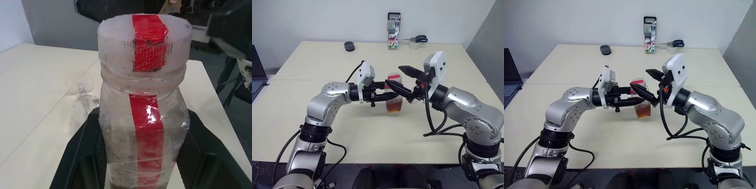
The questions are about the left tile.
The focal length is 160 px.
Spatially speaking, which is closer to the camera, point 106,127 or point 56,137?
point 106,127

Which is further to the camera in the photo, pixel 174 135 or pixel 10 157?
pixel 10 157

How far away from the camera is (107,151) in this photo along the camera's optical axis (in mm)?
71

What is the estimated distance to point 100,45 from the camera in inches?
2.37

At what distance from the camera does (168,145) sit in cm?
6.5

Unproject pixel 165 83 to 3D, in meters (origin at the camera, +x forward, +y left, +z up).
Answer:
(0.060, -0.015, 0.005)

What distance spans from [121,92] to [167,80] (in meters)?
0.019

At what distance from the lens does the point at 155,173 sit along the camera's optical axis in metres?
0.074

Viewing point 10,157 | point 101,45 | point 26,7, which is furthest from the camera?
point 26,7

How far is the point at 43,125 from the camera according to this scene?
31.6cm

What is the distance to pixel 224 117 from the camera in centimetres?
35.3

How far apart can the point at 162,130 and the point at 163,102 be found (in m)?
0.011

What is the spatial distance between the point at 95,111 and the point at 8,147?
0.947 ft

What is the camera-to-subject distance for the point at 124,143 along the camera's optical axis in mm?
65

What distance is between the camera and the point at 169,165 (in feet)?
0.243

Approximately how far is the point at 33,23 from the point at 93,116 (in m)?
0.896

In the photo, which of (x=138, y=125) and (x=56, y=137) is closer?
(x=138, y=125)

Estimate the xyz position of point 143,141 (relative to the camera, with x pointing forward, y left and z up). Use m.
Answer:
(0.063, -0.007, -0.019)

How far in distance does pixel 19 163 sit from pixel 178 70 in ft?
0.974

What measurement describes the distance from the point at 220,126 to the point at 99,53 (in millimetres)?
352

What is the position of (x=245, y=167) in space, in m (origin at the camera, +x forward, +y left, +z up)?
(0.258, -0.199, -0.121)

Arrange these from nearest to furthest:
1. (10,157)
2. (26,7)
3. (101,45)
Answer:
(101,45) → (10,157) → (26,7)

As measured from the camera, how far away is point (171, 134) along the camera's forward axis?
0.206 ft
